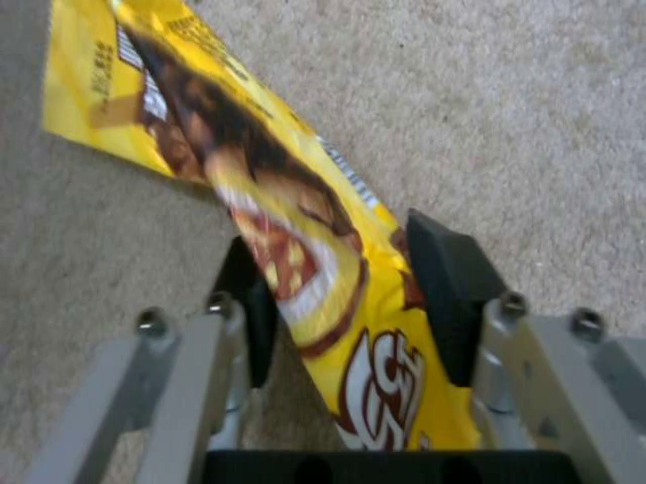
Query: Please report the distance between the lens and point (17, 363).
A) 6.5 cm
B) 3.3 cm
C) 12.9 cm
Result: C
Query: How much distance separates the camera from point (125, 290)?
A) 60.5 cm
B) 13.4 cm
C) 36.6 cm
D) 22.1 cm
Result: B
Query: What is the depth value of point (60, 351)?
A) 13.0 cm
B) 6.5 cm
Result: A
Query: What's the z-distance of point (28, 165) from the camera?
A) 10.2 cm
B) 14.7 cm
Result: B
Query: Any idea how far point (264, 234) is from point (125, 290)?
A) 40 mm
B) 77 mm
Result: B
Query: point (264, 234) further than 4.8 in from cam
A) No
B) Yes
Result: A
